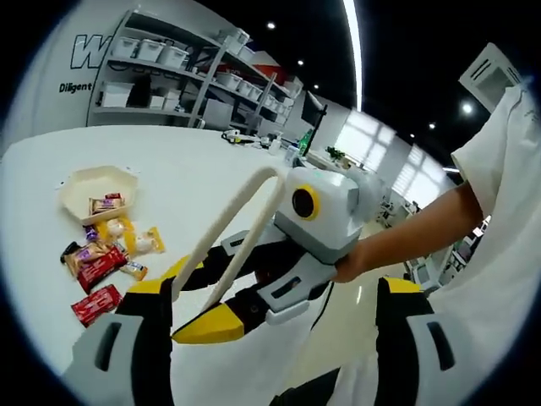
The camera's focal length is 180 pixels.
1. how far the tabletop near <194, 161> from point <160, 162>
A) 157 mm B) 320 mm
A
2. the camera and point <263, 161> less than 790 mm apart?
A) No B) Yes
A
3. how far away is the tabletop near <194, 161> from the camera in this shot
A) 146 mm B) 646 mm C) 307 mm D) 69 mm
B
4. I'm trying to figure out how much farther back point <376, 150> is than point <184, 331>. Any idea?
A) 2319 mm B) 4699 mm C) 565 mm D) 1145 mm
B
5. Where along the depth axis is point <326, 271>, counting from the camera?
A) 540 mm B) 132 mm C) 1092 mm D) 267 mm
B
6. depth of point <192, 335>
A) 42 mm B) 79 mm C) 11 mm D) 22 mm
B
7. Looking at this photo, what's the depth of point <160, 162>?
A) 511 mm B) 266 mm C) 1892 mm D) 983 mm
A
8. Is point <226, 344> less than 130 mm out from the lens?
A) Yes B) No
B
